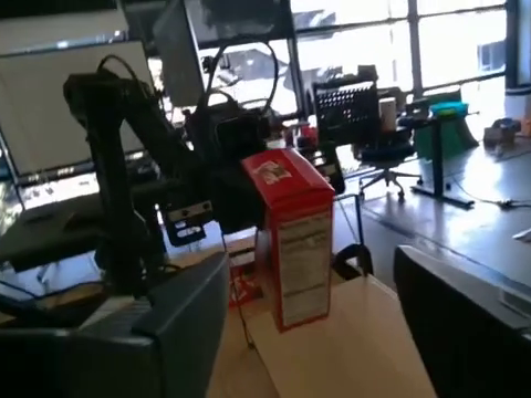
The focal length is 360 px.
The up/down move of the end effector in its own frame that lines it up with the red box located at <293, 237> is 44 millimetres down.
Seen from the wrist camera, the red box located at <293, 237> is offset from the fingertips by 2 millimetres to the left.
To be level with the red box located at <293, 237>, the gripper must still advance 106 millimetres.
